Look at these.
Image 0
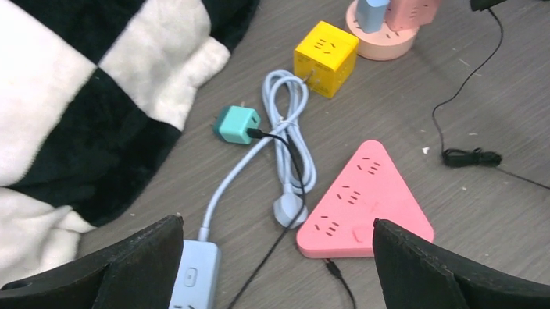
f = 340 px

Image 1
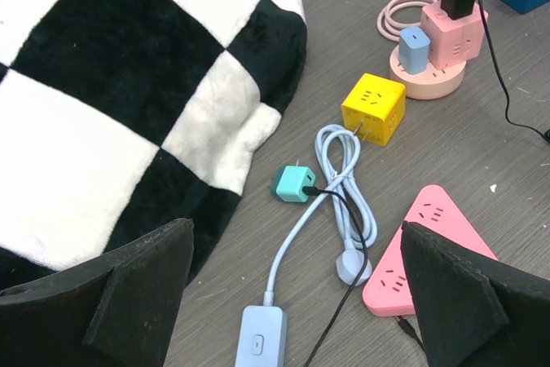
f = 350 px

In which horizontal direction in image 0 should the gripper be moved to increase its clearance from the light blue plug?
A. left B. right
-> A.
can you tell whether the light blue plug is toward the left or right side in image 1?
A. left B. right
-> B.
